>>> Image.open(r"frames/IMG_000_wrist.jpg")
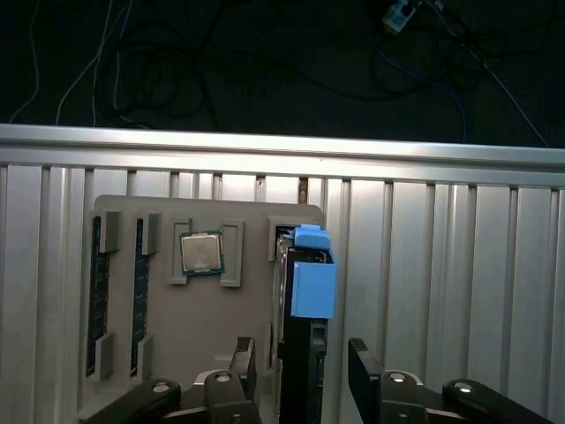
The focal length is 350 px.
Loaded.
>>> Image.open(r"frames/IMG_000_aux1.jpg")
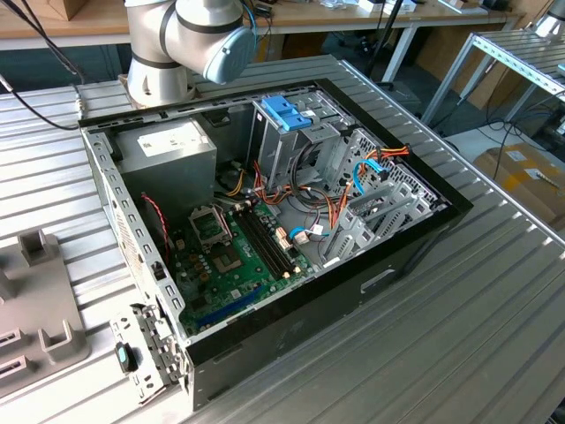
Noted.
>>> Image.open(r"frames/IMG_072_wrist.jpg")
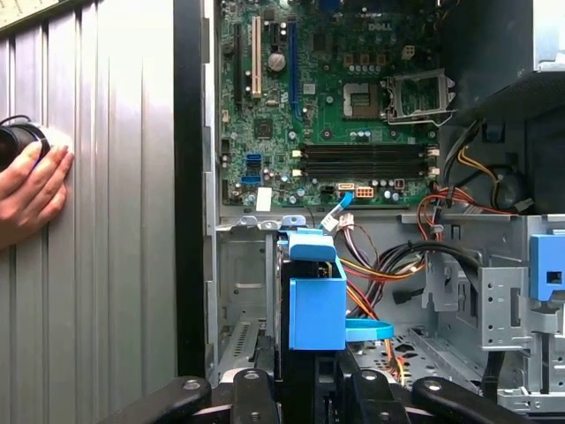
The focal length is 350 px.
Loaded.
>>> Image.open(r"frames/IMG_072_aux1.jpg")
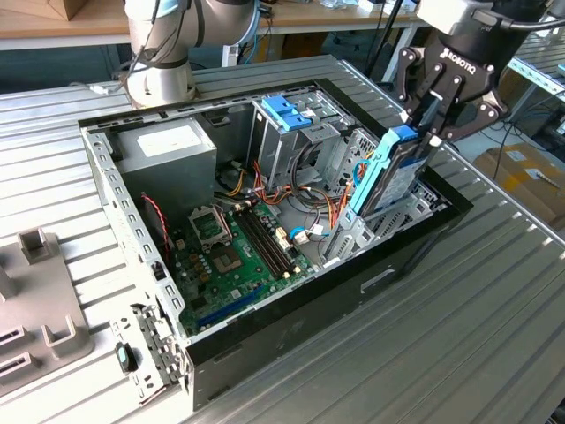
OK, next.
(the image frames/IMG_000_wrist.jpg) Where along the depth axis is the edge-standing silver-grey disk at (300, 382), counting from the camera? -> I'd say 170 mm.
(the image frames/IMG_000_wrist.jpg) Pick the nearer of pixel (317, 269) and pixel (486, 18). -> It looks like pixel (317, 269) is nearer.
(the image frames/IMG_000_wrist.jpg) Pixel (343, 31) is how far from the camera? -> Around 1169 mm.
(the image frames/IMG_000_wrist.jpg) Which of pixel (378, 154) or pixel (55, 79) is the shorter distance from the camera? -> Pixel (378, 154) is nearer the lens.
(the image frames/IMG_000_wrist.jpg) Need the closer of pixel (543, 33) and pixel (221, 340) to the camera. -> The nearer one is pixel (221, 340).
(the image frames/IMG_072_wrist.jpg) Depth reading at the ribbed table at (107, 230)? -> I'd estimate 413 mm.
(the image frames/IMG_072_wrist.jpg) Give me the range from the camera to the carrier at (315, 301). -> The depth is 119 mm.
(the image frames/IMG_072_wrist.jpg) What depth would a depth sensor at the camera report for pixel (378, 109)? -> Approximately 390 mm.
